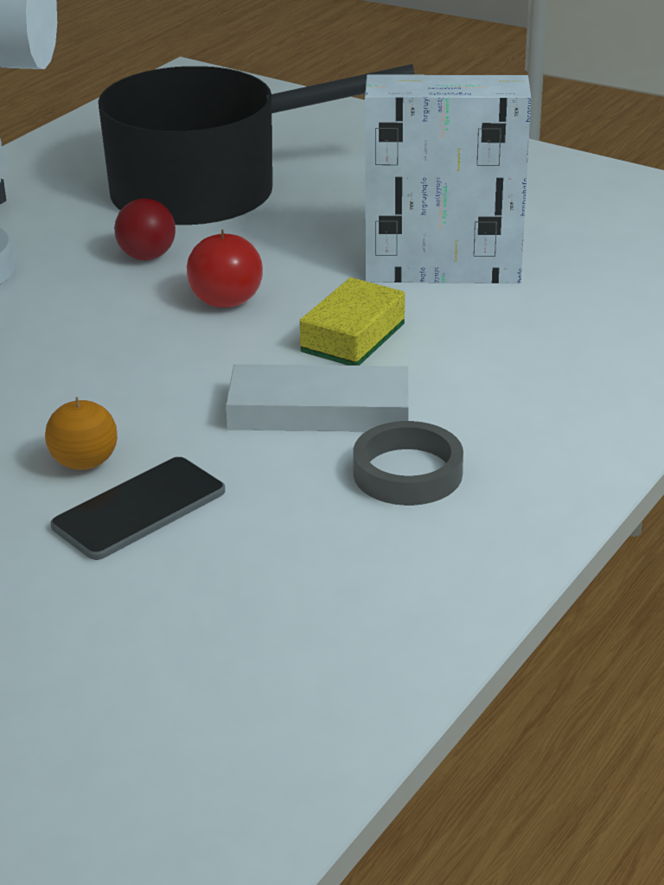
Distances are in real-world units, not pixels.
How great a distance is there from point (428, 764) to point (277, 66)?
3.734 meters

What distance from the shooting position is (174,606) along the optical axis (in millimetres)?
1304

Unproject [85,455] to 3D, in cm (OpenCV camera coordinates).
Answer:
(-21.6, 1.2, 143.4)

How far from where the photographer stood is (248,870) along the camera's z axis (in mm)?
1077

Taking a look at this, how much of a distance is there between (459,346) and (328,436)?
8.15 inches

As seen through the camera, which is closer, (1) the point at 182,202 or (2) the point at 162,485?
(2) the point at 162,485

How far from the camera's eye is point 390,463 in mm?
1466

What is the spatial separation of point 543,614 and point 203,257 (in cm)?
57.9

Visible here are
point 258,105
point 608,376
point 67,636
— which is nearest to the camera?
point 67,636

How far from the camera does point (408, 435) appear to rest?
58.09 inches

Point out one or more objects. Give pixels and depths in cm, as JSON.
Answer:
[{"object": "sponge", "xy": [352, 321], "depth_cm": 160.3}, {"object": "ball", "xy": [144, 229], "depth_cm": 175.5}]

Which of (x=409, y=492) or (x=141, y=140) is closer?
(x=409, y=492)

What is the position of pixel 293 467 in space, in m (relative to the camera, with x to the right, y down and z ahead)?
(-0.034, 0.023, 1.462)

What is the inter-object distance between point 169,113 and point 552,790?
1.080 m

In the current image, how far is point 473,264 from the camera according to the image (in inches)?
68.16

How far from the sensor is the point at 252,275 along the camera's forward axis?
1.675 meters

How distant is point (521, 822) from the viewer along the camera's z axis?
2270 mm

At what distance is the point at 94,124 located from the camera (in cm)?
211.7
